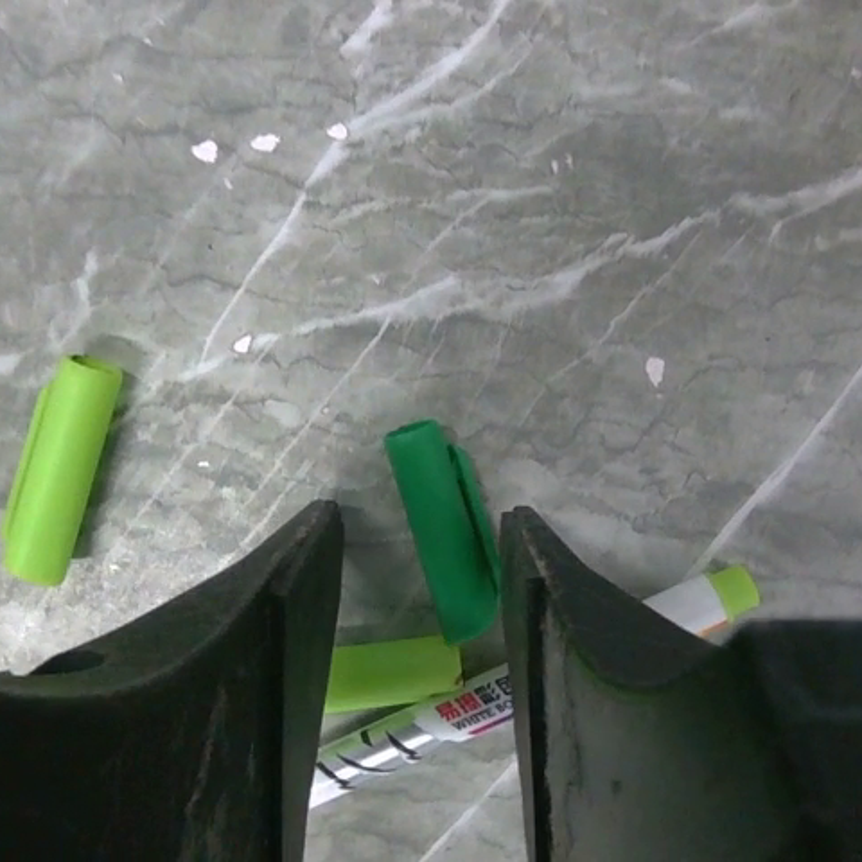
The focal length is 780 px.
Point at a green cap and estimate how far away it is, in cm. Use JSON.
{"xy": [79, 395], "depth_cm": 13.8}
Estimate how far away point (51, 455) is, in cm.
13.9
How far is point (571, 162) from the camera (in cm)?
14.5
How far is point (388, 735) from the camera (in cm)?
15.4
